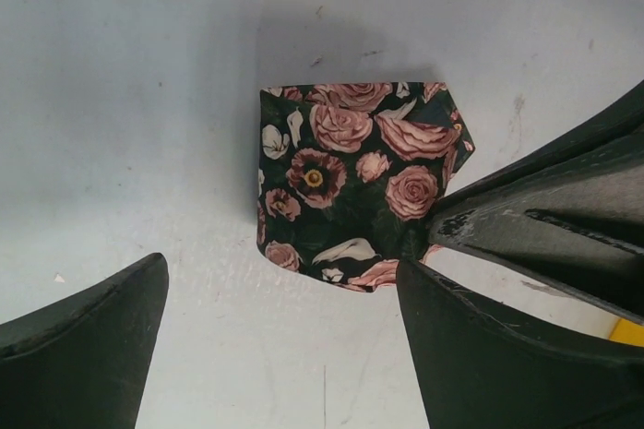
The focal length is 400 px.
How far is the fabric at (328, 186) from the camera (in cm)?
15.8
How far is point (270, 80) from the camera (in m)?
0.181
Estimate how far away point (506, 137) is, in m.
0.261
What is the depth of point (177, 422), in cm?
22.2
